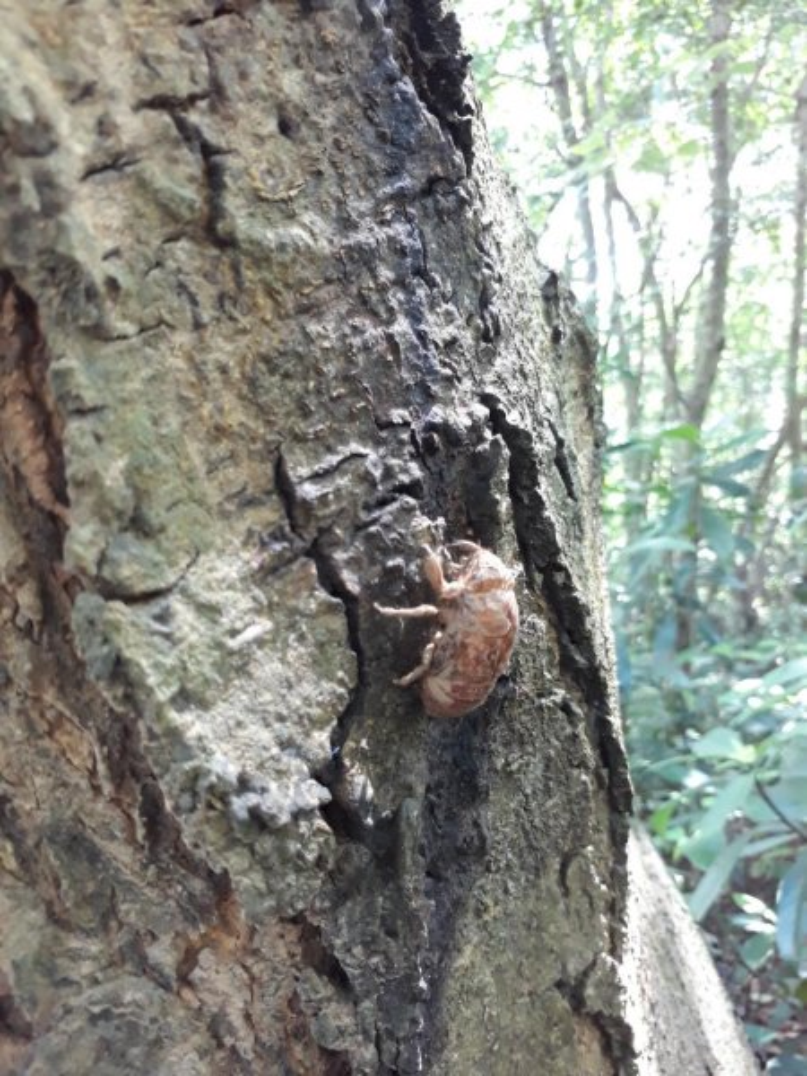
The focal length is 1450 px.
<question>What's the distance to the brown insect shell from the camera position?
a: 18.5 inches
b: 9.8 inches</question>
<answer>b: 9.8 inches</answer>
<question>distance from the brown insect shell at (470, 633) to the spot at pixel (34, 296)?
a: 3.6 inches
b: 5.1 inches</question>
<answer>a: 3.6 inches</answer>
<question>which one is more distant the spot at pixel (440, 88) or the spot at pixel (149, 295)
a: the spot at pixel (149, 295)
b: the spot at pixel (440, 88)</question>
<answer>b: the spot at pixel (440, 88)</answer>
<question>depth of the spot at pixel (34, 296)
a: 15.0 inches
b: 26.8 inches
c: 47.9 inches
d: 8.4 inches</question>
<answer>d: 8.4 inches</answer>
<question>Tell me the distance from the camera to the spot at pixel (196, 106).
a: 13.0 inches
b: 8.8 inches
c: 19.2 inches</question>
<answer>b: 8.8 inches</answer>
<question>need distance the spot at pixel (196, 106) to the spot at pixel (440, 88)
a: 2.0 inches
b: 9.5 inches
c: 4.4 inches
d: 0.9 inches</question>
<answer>a: 2.0 inches</answer>
